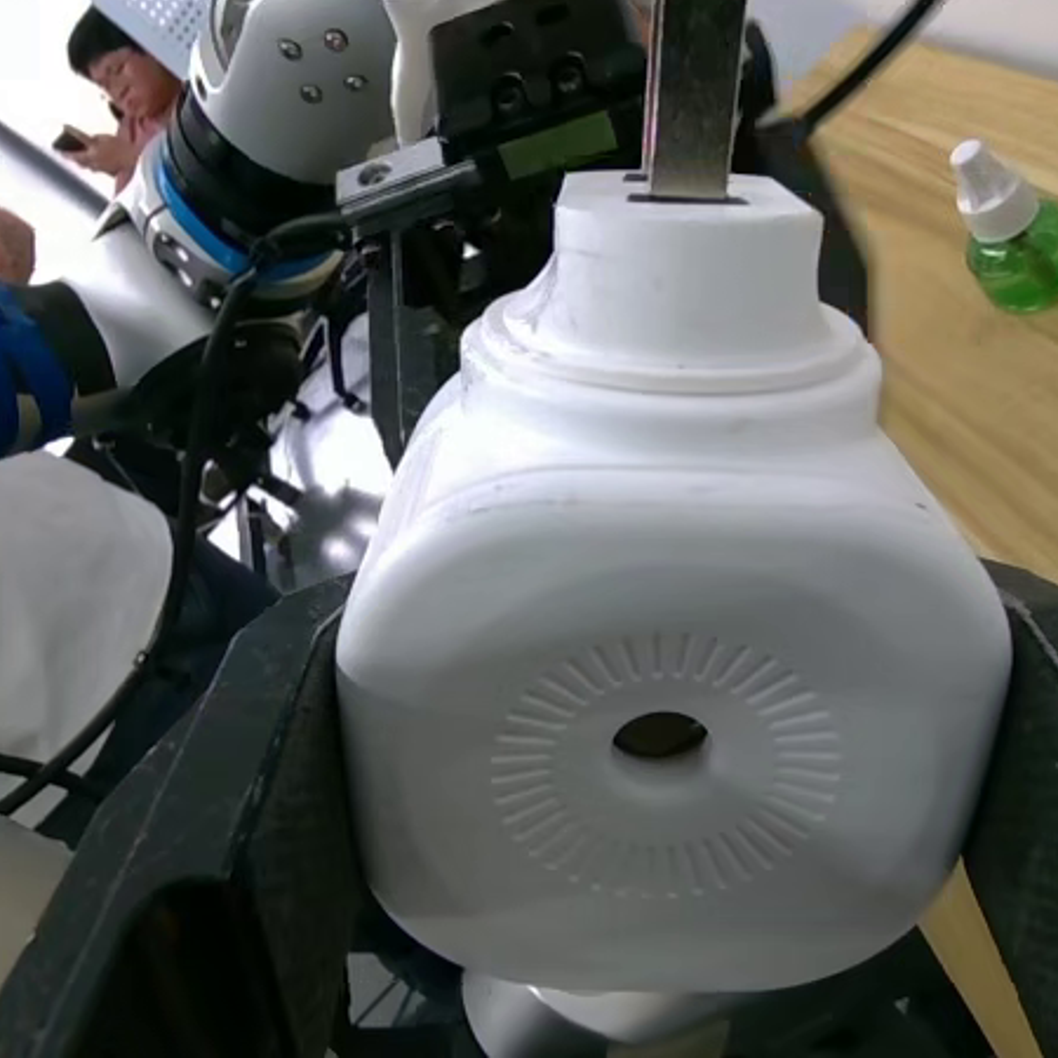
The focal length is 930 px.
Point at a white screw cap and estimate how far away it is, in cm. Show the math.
Location: (993, 201)
Opposite edges: (951, 160), (1022, 231)
Span in the image = √((1022 - 951)² + (231 - 160)²) = 100 px
Actual span ≈ 4.5 cm
Distance = focal length × actual span / span in the image = 930 × 4.5 / 100 = 41.9 cm
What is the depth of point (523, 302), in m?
0.08
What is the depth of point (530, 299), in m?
0.08
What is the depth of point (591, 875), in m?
0.08
